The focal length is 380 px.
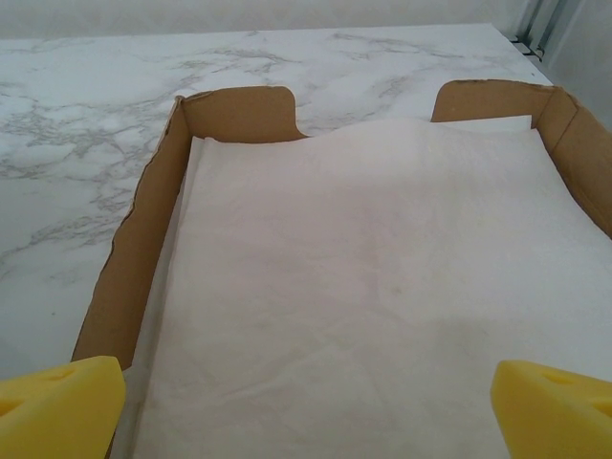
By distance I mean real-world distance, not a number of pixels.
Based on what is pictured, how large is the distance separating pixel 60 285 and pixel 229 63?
0.239 m

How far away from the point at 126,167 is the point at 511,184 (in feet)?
0.747

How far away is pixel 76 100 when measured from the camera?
0.294 m

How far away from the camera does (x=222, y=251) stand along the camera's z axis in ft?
0.527

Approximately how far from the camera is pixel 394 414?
12.2 cm

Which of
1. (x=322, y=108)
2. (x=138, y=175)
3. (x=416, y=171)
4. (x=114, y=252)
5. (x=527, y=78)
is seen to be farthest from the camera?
(x=527, y=78)

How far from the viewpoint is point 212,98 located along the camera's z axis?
0.196 meters

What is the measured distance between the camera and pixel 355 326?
139 mm

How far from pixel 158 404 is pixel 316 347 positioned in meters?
0.056

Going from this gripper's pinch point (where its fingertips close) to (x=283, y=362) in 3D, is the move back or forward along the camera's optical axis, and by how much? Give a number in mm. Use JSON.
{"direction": "forward", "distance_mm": 38}

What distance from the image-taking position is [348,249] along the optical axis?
162mm

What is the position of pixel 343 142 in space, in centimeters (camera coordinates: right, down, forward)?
(2.1, -5.0, 20.6)

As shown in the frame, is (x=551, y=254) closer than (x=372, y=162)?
Yes

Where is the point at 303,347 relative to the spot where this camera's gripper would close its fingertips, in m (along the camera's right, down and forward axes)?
(-0.001, 0.005, 0.041)

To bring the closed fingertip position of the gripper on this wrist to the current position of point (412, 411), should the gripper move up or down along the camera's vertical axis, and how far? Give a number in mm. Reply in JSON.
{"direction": "down", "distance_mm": 22}

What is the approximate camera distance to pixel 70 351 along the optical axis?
163 mm

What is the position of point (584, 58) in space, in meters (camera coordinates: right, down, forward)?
(0.280, -0.175, 0.375)

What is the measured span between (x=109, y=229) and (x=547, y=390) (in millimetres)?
209

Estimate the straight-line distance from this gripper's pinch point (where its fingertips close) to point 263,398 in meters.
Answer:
0.039

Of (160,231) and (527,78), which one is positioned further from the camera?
(527,78)

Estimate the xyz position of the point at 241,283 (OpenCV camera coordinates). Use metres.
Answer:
(-0.026, 0.020, 0.151)

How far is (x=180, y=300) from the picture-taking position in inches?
5.74

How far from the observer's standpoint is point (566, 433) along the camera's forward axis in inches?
2.70

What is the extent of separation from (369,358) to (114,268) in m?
0.093

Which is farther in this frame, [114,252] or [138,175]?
[138,175]

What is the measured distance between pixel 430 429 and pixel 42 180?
0.833ft

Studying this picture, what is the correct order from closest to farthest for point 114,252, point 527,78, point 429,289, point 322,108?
point 114,252 → point 429,289 → point 322,108 → point 527,78
